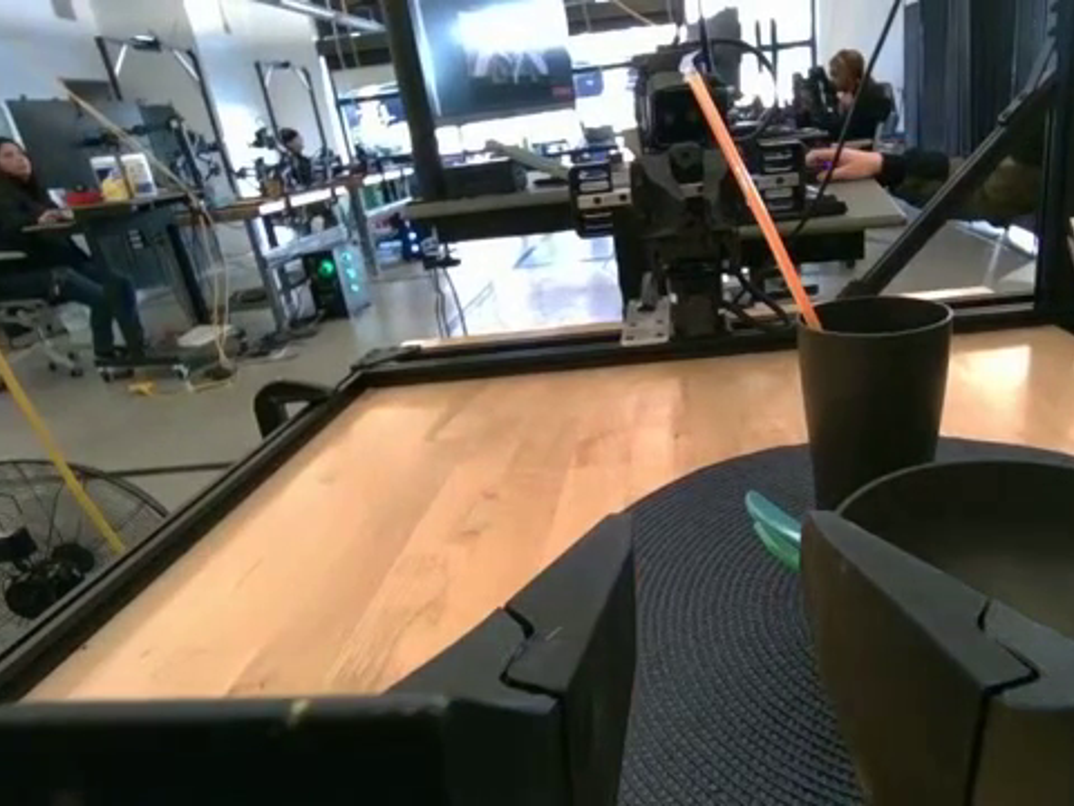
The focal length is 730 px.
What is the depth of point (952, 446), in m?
0.506
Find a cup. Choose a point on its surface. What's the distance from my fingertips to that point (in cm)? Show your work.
Where the fingertips would meet: at (712, 537), depth ≈ 11.0 cm
Cup: at (875, 357), depth ≈ 33.7 cm
Forward = object depth − fingertip depth = 33.7 − 11.0 = 22.7 cm
Right of the fingertips ≈ 9.7 cm
Down from the fingertips ≈ -4.4 cm
Distance = √(forward² + right² + down²) = √(22.7² + 9.7² + (-4.4)²) = 25.1 cm
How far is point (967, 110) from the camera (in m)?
4.826
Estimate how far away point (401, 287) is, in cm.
546.0
